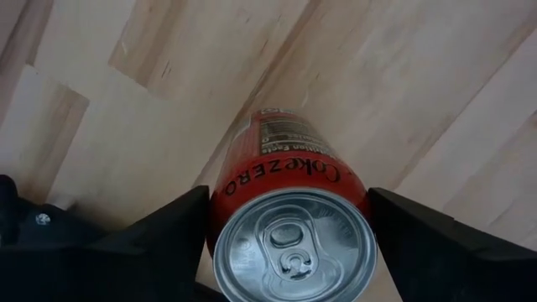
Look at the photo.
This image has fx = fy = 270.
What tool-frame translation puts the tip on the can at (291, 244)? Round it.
Left by 0 cm, down by 0 cm, back by 2 cm
